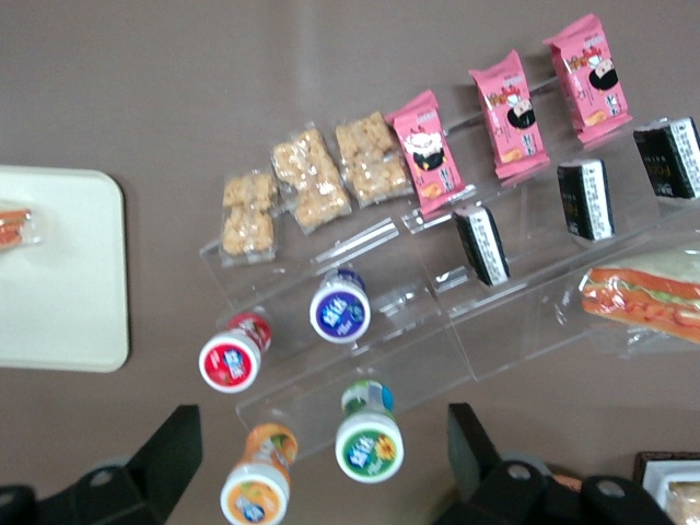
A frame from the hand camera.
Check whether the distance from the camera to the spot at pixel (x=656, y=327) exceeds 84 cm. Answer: no
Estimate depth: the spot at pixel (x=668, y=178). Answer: 40.4 cm
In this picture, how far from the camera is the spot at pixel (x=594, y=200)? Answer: 39.2 cm
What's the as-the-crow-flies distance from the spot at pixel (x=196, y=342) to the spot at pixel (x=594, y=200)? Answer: 50.3 cm
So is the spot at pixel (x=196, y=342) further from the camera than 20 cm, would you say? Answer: yes
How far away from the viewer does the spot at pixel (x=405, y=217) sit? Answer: 53.0 cm
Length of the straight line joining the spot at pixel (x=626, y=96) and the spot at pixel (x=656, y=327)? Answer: 31.5 cm
